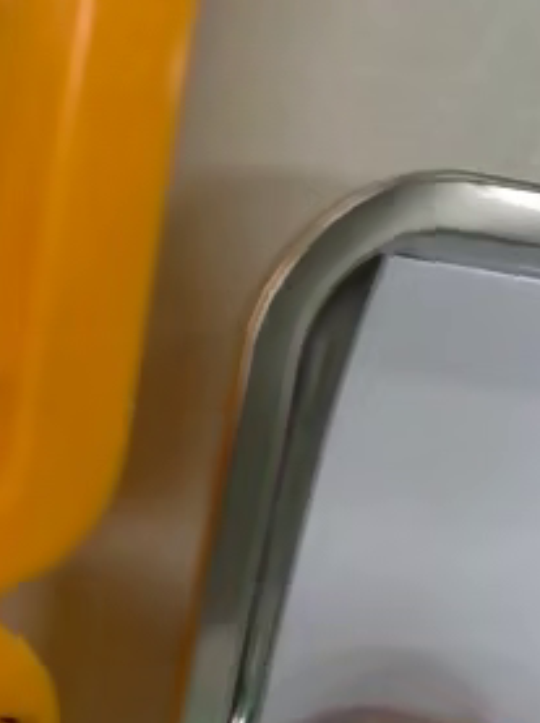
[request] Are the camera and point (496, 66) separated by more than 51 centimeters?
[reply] No
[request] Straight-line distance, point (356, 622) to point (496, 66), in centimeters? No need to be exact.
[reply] Around 13 centimeters
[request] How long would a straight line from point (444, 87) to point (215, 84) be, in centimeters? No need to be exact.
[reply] Around 5 centimeters
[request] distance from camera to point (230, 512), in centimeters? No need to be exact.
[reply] Around 20 centimeters
